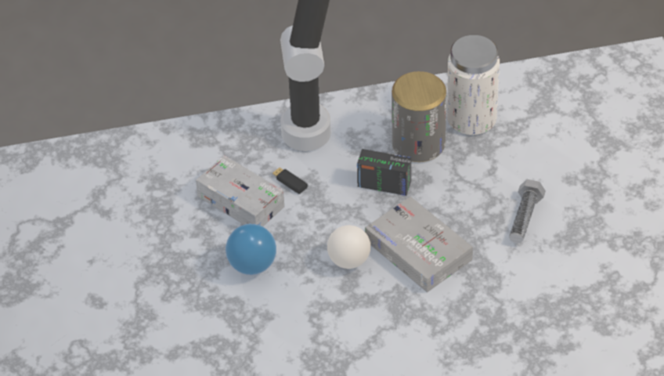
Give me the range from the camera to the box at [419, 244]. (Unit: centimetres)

Close to 264 centimeters.

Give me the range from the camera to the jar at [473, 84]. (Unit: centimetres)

Close to 273 centimeters.

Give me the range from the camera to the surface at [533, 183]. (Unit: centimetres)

Close to 271 centimeters.

